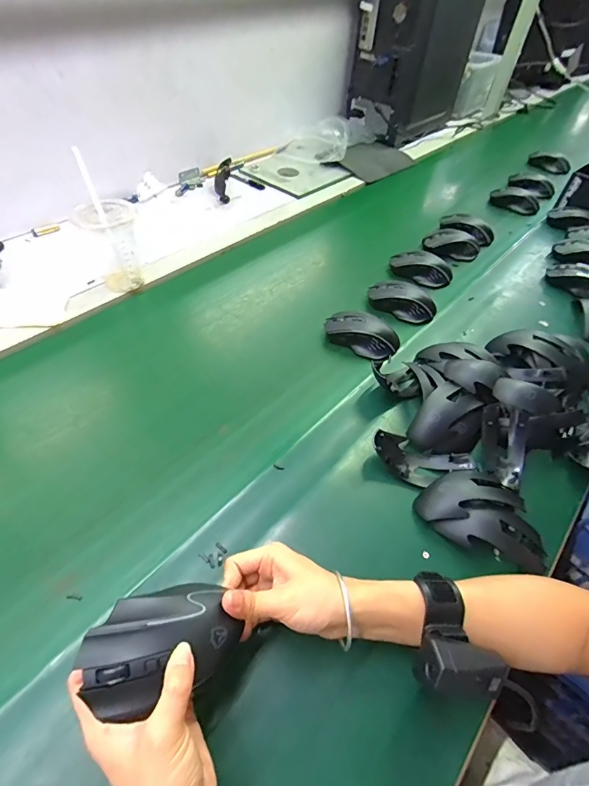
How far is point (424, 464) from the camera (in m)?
0.468
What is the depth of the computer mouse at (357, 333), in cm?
63.7
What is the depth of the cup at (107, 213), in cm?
64.5
